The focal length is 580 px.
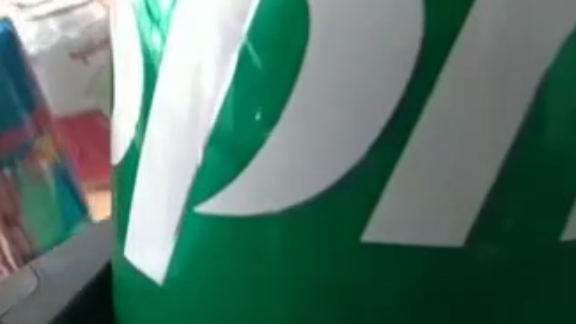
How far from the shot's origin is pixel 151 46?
0.061m

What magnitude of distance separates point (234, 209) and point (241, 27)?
0.019 metres

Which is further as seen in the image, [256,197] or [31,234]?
[31,234]

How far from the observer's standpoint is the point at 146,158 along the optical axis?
0.064 metres

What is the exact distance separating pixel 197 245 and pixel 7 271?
0.232 metres

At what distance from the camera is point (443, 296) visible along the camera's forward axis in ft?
0.195

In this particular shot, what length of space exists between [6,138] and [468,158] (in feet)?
0.880

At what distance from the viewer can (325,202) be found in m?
0.057

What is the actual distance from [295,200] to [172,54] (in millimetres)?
20

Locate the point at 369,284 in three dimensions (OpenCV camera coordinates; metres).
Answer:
(0.008, 0.012, 0.059)

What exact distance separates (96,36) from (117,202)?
30.9 centimetres

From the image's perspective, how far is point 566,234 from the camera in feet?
0.199

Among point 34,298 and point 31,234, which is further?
point 31,234

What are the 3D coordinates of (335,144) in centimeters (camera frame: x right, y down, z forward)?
(0.5, -0.2, 5.6)

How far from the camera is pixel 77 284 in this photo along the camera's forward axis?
71 millimetres

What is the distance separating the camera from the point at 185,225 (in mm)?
62

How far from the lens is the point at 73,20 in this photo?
346 millimetres

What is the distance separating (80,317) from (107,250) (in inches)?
0.48

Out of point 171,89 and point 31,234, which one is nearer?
point 171,89

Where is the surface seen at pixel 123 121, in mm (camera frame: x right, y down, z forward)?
(-19, -5, 67)

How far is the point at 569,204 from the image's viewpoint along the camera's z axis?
6.0 centimetres
